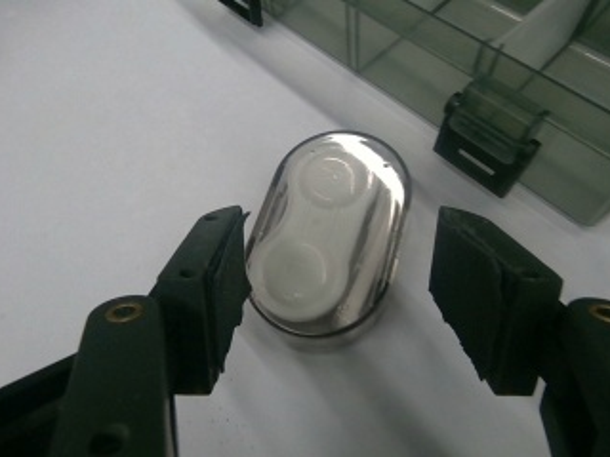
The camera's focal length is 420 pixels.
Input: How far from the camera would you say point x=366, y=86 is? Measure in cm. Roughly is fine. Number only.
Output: 15
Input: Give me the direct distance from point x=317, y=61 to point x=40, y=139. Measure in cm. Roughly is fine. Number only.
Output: 12
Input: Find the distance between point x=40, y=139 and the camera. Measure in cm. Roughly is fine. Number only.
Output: 17
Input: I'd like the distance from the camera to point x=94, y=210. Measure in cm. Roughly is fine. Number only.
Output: 15
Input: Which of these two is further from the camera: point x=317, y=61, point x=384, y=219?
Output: point x=317, y=61
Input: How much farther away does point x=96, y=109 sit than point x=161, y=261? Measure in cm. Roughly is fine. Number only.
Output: 3
